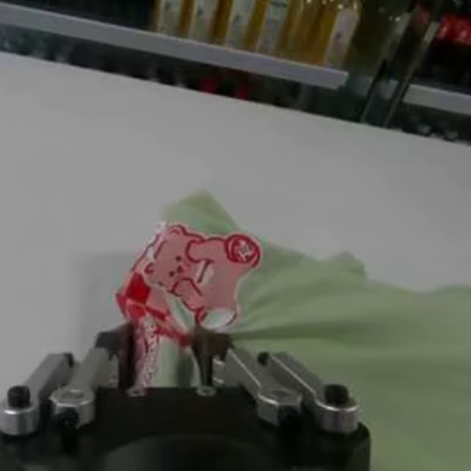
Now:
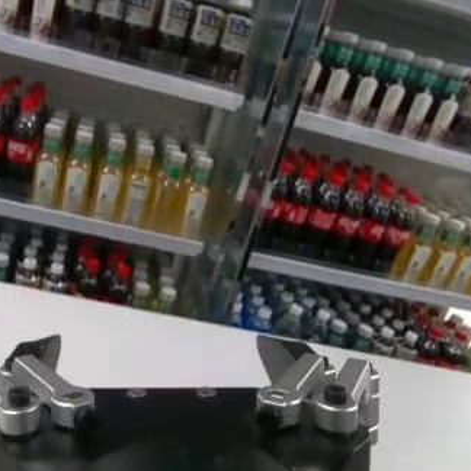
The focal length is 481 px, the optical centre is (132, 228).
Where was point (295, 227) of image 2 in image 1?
[465, 50]
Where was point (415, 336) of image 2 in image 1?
out of view
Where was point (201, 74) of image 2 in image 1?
out of view
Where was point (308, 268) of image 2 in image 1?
out of view
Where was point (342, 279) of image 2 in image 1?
out of view
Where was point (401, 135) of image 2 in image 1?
out of view
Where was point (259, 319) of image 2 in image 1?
hidden
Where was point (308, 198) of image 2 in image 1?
out of view
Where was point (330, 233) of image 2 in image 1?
out of view
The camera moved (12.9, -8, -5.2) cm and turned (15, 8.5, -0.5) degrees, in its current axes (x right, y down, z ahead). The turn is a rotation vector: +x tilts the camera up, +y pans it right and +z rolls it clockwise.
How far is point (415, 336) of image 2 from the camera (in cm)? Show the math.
Match in image 1: out of view, so can't triangulate
Depth: about 131.2 cm
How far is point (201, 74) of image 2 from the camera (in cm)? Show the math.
Match in image 1: out of view, so can't triangulate
Depth: about 112.0 cm
